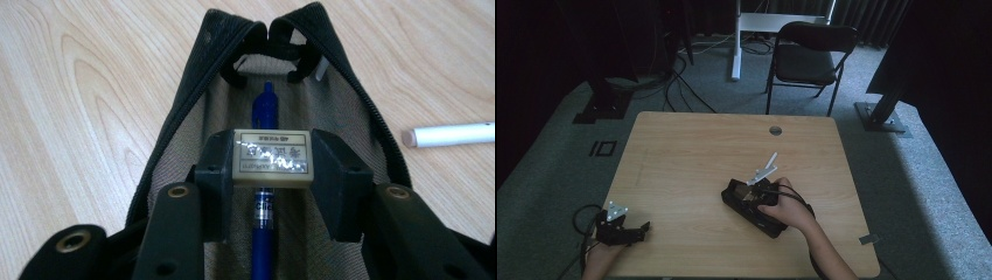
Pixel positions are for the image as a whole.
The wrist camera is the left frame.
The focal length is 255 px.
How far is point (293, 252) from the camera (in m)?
0.147
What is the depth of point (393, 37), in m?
0.190
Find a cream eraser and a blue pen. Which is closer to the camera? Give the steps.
Cream eraser: at (271, 153), depth ~ 9.2 cm
Blue pen: at (265, 111), depth ~ 16.4 cm
Depths: 9.2 < 16.4
Closer to the camera: cream eraser
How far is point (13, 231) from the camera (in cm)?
15.8
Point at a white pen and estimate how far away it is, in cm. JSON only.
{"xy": [451, 133], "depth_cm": 15.5}
